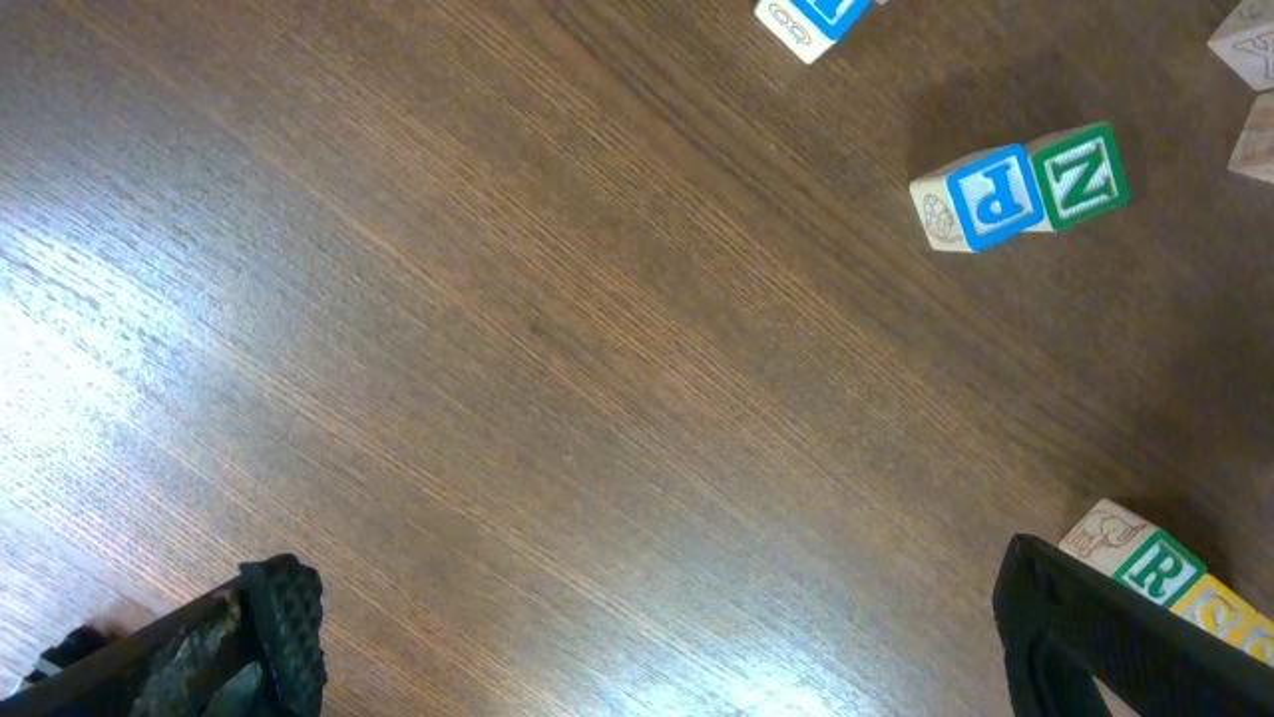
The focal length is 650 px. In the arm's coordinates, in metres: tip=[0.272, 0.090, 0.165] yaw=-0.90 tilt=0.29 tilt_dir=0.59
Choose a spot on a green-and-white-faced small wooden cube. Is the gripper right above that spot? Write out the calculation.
Green-and-white-faced small wooden cube: at (1077, 166)
Going straight down, the gripper lands at: (624, 371)
Offset right in the image ≈ 0.159 m
Offset up in the image ≈ 0.082 m
Image right, in the arm's axes = (cos(yaw), sin(yaw)) = (cos(-0.90), sin(-0.90)) = (0.622, -0.783)
Image up, in the arm's axes = (-sin(yaw), cos(yaw)) = (0.783, 0.622)
Move = offset right * image right + offset up * image up = 0.159 * (0.622, -0.783) + 0.082 * (0.783, 0.622) = (0.163, -0.073) m
New position = tip + move = (0.272, 0.090) + (0.163, -0.073) = (0.435, 0.017) m
Length of the move = sqrt(0.163^2 + (-0.073)^2) = 0.179 m
Lined up (within 0.02 m)? 0.179 >= 0.02, so no
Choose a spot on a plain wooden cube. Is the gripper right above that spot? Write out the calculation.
Plain wooden cube: at (1241, 42)
Going straight down, the gripper lands at: (624, 371)
Offset right in the image ≈ 0.233 m
Offset up in the image ≈ 0.131 m
Image right, in the arm's axes = (cos(yaw), sin(yaw)) = (cos(-0.90), sin(-0.90)) = (0.622, -0.783)
Image up, in the arm's axes = (-sin(yaw), cos(yaw)) = (0.783, 0.622)
Move = offset right * image right + offset up * image up = 0.233 * (0.622, -0.783) + 0.131 * (0.783, 0.622) = (0.247, -0.101) m
New position = tip + move = (0.272, 0.090) + (0.247, -0.101) = (0.519, -0.011) m
Length of the move = sqrt(0.247^2 + (-0.101)^2) = 0.267 m
Lined up (within 0.02 m)? 0.267 >= 0.02, so no
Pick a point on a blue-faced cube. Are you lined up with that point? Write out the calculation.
Blue-faced cube: at (976, 198)
Going straight down, the gripper lands at: (624, 371)
Offset right in the image ≈ 0.124 m
Offset up in the image ≈ 0.070 m
Image right, in the arm's axes = (cos(yaw), sin(yaw)) = (cos(-0.90), sin(-0.90)) = (0.622, -0.783)
Image up, in the arm's axes = (-sin(yaw), cos(yaw)) = (0.783, 0.622)
Move = offset right * image right + offset up * image up = 0.124 * (0.622, -0.783) + 0.070 * (0.783, 0.622) = (0.132, -0.054) m
New position = tip + move = (0.272, 0.090) + (0.132, -0.054) = (0.404, 0.036) m
Length of the move = sqrt(0.132^2 + (-0.054)^2) = 0.143 m
Lined up (within 0.02 m)? 0.143 >= 0.02, so no
